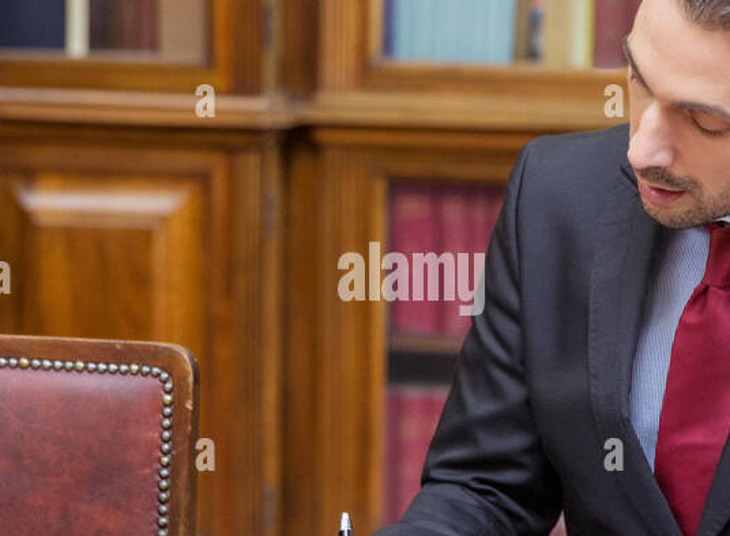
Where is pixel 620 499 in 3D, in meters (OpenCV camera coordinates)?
(0.24, 0.22, 1.62)

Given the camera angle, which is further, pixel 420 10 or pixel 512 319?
pixel 420 10

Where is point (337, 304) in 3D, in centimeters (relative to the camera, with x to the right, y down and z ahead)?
(-5, 7, 330)

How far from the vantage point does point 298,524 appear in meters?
3.36

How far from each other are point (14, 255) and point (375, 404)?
732mm

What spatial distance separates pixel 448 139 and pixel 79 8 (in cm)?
75

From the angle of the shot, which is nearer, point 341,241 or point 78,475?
point 78,475

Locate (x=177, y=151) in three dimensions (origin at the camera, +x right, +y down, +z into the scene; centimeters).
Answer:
(-34, -21, 322)

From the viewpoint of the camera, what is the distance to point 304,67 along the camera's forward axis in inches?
133

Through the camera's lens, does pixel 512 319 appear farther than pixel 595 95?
No

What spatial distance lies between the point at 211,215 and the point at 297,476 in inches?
21.3

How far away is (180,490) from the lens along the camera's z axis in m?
1.69

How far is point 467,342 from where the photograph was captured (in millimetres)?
1768

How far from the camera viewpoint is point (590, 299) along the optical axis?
5.46 ft

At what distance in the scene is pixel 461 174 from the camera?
324 centimetres

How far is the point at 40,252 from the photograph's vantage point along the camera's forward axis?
10.8 feet

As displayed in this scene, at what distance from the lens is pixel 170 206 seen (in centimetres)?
323

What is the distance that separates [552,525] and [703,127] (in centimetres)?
48

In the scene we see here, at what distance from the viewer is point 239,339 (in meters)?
3.23

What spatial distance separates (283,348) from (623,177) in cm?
170

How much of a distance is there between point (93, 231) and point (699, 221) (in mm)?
1909
